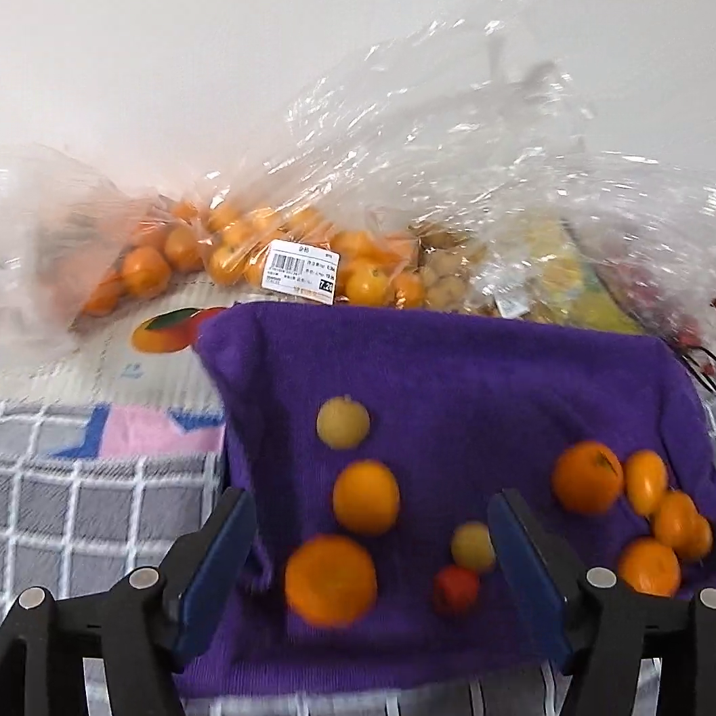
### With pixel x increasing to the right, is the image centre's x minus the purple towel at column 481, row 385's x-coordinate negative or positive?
negative

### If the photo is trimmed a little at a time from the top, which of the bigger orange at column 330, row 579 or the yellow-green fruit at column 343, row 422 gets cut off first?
the yellow-green fruit

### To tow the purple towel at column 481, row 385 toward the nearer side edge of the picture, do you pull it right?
yes

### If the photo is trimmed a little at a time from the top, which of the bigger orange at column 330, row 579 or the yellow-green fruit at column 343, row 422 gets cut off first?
the yellow-green fruit

